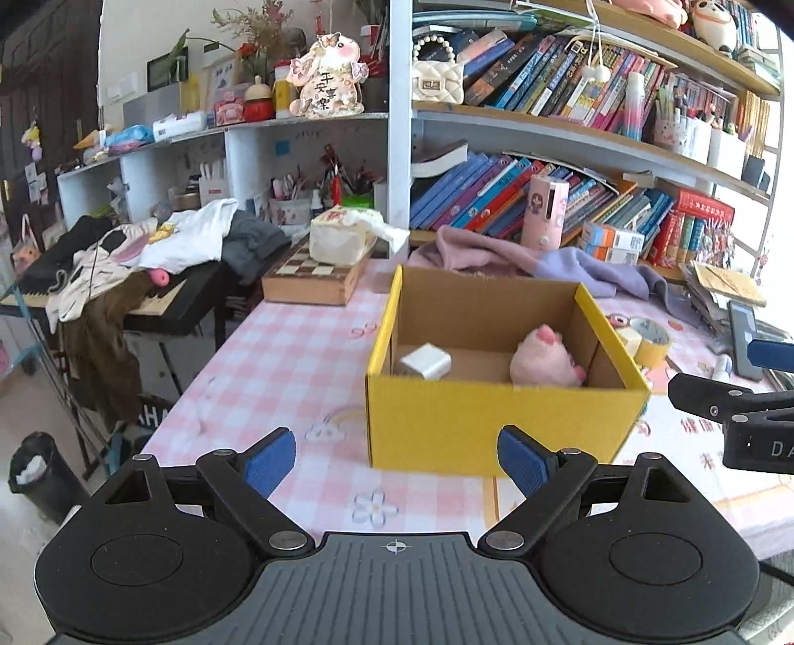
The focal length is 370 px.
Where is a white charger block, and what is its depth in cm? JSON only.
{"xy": [426, 362], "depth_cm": 43.7}
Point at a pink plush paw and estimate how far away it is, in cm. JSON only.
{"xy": [544, 357], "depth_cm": 37.9}
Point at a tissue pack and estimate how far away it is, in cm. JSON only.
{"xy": [337, 240], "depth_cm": 58.9}
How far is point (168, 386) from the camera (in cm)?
118.0
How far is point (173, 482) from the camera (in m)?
0.08
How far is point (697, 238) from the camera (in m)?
0.73
